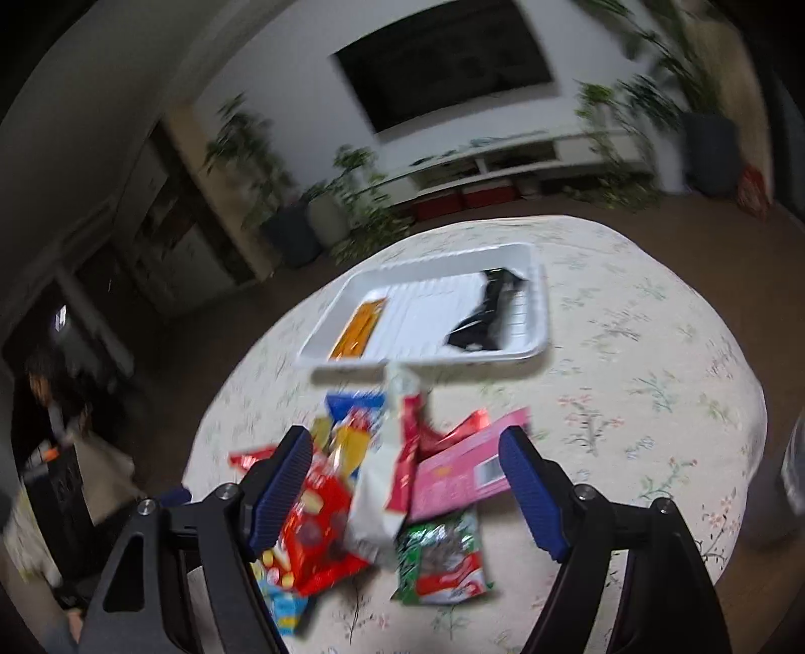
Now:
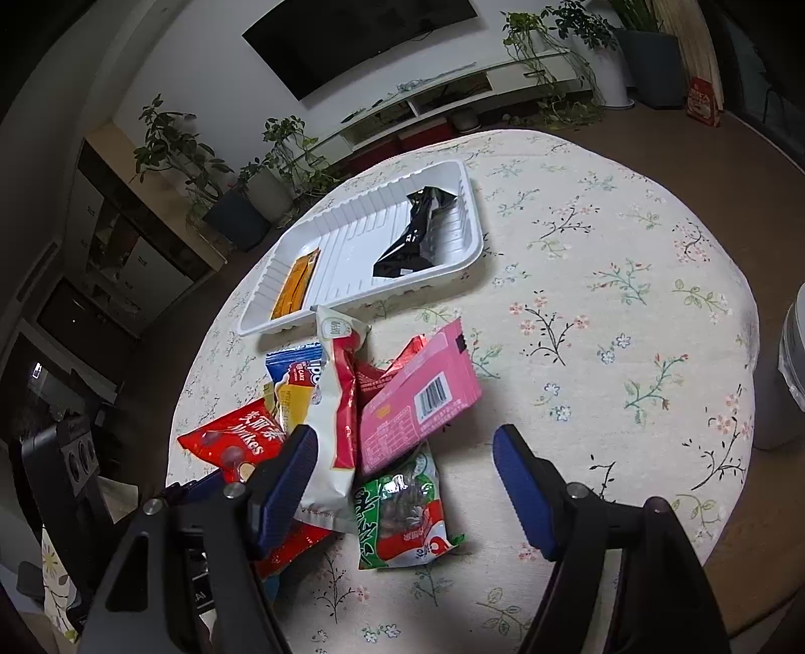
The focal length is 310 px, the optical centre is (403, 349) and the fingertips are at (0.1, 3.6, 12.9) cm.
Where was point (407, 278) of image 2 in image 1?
[477, 355]
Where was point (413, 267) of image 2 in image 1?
[481, 343]
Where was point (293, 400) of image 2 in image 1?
[352, 442]
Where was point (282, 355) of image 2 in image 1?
[343, 397]
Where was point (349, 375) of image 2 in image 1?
[413, 432]
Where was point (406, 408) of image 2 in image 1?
[466, 474]
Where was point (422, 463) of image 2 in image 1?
[467, 520]
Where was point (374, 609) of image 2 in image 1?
[391, 636]
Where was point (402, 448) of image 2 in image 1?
[454, 506]
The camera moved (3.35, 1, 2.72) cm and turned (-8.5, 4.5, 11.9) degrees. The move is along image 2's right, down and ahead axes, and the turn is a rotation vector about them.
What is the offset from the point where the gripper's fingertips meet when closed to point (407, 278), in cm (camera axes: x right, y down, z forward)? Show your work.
In image 1: (477, 355)
Lens distortion: small
Without the rotation = (477, 355) rotated by (8.5, -4.5, -11.9) degrees = (447, 296)
Parallax in x = 447 - 407 = 40 px
Pixels from centre = 447 - 403 = 44 px
Depth = (focal length · move right - pixels from centre · move ahead) / parallax = (310 · 3.35 - 44 · 2.72) / 40 = (1038.5 - 119.68) / 40 = 918.82 / 40 = 23.0 cm
Right of the camera = (x - centre x) · depth / focal length = (407 - 403) · 23.0 / 310 = 0.3 cm
Down from the camera = (y - centre y) · depth / focal length = (278 - 349) · 23.0 / 310 = -5.3 cm
From the fingertips = (right, down, depth) - fingertips = (0.3, -5.3, 23.0) - (0.1, 3.6, 12.9) = (0.2, -8.9, 10.1) cm
If I closed now, would that point be between the fingertips? no
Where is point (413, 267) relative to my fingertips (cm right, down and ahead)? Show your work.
In image 1: (481, 343)
Lens distortion: small
Without the rotation = (481, 343) rotated by (8.5, -4.5, -11.9) degrees = (449, 284)
Parallax in x = 449 - 413 = 36 px
Pixels from centre = 449 - 403 = 46 px
Depth = (focal length · move right - pixels from centre · move ahead) / parallax = (310 · 3.35 - 46 · 2.72) / 36 = (1038.5 - 125.12) / 36 = 913.38 / 36 = 25.4 cm
Right of the camera ≈ 0.8 cm
Down from the camera ≈ -6.9 cm
From the fingertips = (right, down, depth) - fingertips = (0.8, -6.9, 25.4) - (0.1, 3.6, 12.9) = (0.7, -10.5, 12.5) cm
If I closed now, would that point be between the fingertips? no
